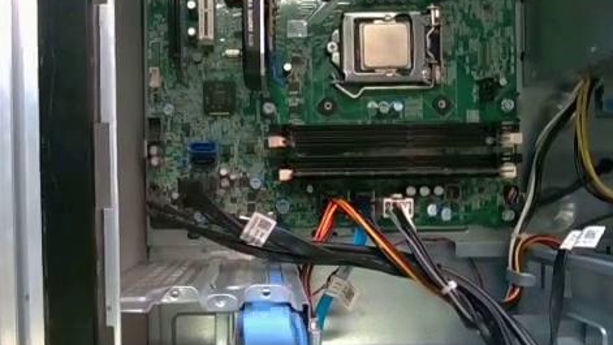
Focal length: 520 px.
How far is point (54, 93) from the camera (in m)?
0.18
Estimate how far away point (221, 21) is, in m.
0.34
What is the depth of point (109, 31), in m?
0.19
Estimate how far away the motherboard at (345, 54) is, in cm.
34.2
